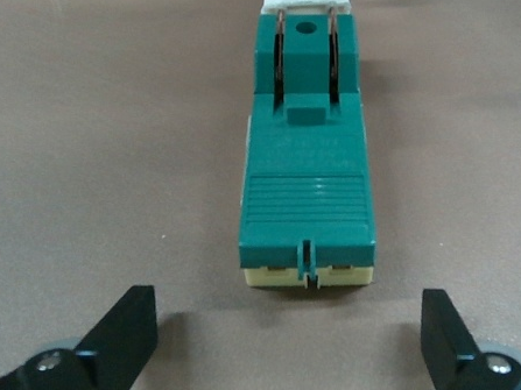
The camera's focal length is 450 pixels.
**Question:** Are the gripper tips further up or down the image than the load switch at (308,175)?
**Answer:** Down

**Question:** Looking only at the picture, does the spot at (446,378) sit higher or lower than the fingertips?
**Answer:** Lower

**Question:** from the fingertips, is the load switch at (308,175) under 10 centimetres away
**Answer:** Yes

